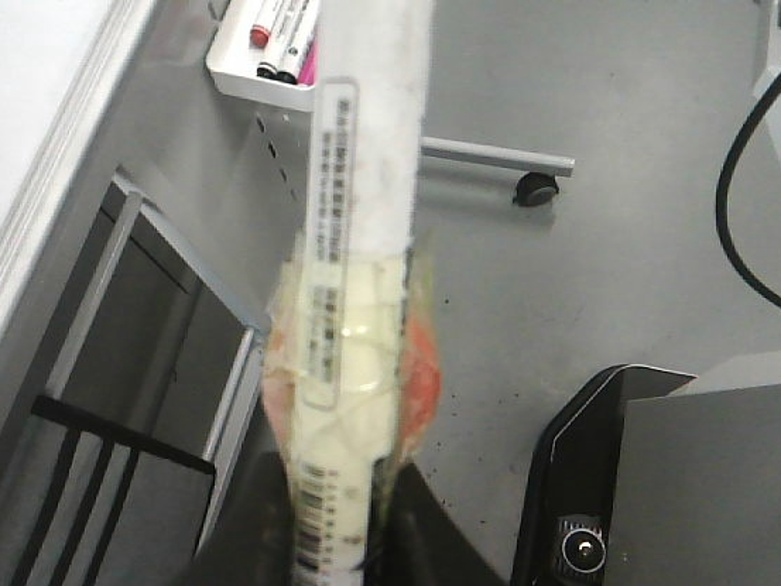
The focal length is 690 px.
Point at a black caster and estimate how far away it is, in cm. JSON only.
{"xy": [537, 189], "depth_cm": 113.0}
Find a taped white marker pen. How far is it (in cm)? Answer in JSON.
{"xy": [267, 62], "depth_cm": 49.3}
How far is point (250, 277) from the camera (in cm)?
64.1
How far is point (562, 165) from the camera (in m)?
1.10
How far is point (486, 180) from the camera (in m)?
1.19
